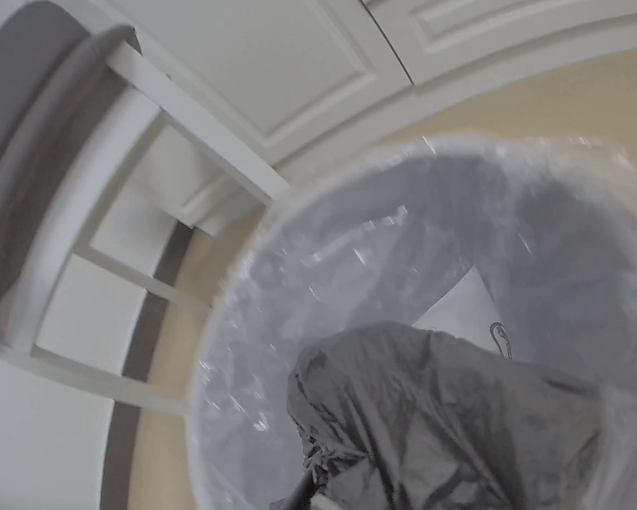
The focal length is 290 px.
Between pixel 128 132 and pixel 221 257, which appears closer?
pixel 128 132

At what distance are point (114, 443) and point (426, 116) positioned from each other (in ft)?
4.009

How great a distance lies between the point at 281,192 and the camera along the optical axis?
13.28 inches

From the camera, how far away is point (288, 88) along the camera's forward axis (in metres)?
0.552

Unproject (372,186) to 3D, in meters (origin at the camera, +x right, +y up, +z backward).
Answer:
(0.028, 0.036, -0.149)

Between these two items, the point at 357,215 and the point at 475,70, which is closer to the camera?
the point at 357,215

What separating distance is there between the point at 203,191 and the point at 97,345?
0.590 m

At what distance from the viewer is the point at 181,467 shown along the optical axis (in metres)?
0.520

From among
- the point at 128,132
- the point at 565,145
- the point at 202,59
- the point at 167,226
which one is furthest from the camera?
the point at 167,226

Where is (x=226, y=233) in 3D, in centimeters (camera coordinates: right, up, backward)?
(-29.9, 7.2, -93.1)

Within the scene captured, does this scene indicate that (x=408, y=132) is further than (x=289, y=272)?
Yes

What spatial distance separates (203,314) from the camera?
0.744 meters

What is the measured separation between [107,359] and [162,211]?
0.595 m

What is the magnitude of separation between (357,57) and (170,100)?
1.259 feet

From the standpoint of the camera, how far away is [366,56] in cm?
47.8

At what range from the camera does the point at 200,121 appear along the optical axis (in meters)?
0.263

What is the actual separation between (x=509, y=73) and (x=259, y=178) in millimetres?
523

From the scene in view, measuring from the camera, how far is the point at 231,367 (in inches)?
6.69

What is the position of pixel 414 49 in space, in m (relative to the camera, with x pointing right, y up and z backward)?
(0.160, 0.376, -0.447)

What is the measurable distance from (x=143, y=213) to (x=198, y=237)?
0.239 metres

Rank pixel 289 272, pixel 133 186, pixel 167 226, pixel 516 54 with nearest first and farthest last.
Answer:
pixel 289 272
pixel 516 54
pixel 133 186
pixel 167 226

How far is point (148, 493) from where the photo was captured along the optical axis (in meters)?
0.565

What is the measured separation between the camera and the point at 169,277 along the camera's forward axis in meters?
1.047
